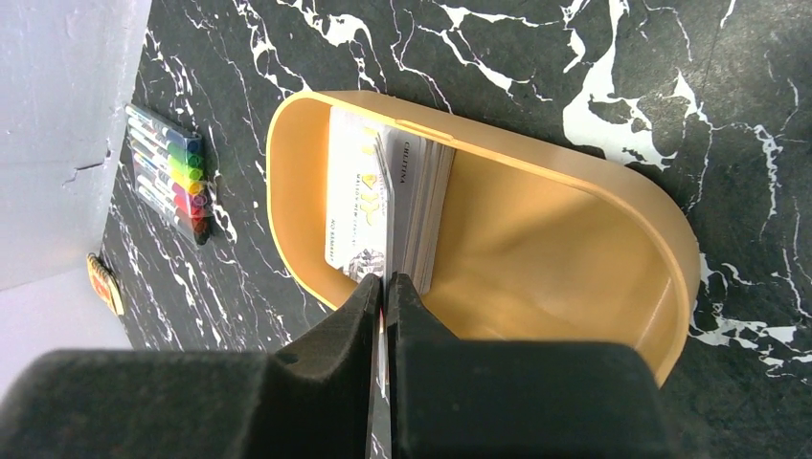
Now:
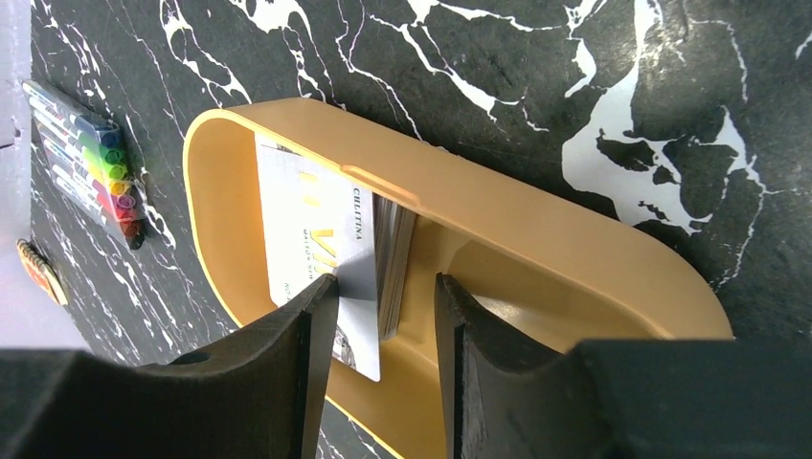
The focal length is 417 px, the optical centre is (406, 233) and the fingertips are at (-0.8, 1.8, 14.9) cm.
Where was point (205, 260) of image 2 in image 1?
[275, 227]
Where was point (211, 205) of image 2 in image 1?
[286, 176]
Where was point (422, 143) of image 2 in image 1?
[456, 116]
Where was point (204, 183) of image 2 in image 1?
[282, 157]
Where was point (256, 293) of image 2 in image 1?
[315, 258]
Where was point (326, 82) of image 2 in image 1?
[381, 80]
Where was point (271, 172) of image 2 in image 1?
[340, 135]
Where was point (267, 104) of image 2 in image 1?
[336, 92]
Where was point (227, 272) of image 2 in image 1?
[293, 238]
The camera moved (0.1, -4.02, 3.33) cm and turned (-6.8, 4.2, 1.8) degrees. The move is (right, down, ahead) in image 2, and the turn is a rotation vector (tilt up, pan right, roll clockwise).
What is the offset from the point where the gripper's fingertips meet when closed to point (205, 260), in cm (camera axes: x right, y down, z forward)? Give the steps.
Same point in image 1: (275, 227)
Lens distortion: small
Corrected for the turn = (275, 227) rotated by (6.8, -4.2, -1.8) degrees = (238, 181)
Disparity in y = 181 - 260 = -79 px
Pixels from centre = 181 - 233 = -52 px
Depth = (focal length * move down - pixels from centre * move ahead) / disparity = (417 * (-4.02) - (-52) * 3.33) / (-79) = (-1676.34 - (-173.16)) / (-79) = -1503.18 / (-79) = 19.0 cm
Right of the camera = (x - centre x) * depth / focal length = (205 - 406) * 19.0 / 417 = -9.2 cm
Down from the camera = (y - centre y) * depth / focal length = (260 - 233) * 19.0 / 417 = 1.2 cm
Offset = (right, down, depth) - fingertips = (-9.2, 1.2, 19.0) - (-0.8, 1.8, 14.9) = (-8.4, -0.6, 4.1) cm
Between the fingers? no
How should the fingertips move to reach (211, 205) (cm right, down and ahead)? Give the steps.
Same point in image 1: (286, 176)
Lens distortion: small
Corrected for the turn = (286, 176) rotated by (6.8, -4.2, -1.8) degrees = (246, 127)
Disparity in y = 127 - 205 = -78 px
Pixels from centre = 127 - 233 = -106 px
Depth = (focal length * move down - pixels from centre * move ahead) / disparity = (417 * (-4.02) - (-106) * 3.33) / (-78) = (-1676.34 - (-352.98)) / (-78) = -1323.36 / (-78) = 17.0 cm
Right of the camera = (x - centre x) * depth / focal length = (211 - 406) * 17.0 / 417 = -7.9 cm
Down from the camera = (y - centre y) * depth / focal length = (205 - 233) * 17.0 / 417 = -1.1 cm
Offset = (right, down, depth) - fingertips = (-7.9, -1.1, 17.0) - (-0.8, 1.8, 14.9) = (-7.1, -2.9, 2.1) cm
Between the fingers? no
